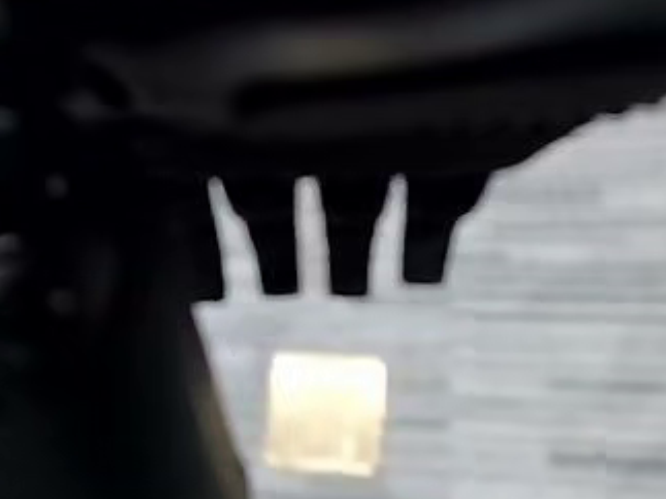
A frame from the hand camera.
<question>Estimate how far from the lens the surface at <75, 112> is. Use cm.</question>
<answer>6.7 centimetres</answer>
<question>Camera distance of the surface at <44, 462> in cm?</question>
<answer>7.8 centimetres</answer>
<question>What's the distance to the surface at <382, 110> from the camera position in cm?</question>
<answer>6.6 centimetres</answer>
